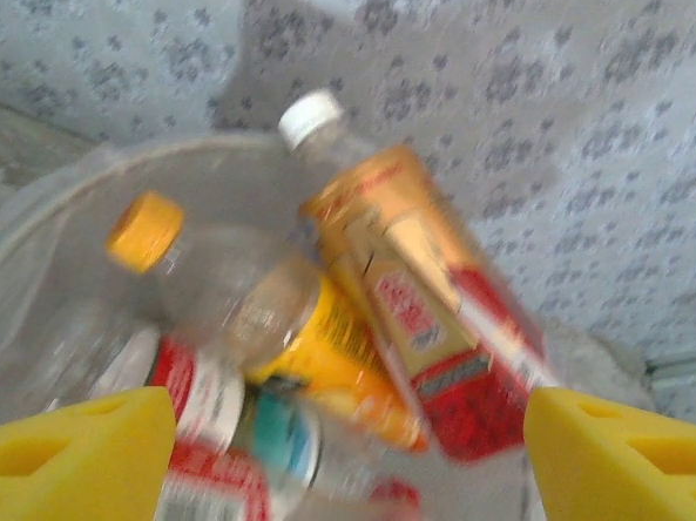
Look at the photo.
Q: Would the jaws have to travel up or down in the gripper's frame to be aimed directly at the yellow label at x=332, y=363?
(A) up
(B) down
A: (B) down
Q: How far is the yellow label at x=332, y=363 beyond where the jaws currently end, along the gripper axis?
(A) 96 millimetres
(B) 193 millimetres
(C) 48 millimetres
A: (A) 96 millimetres
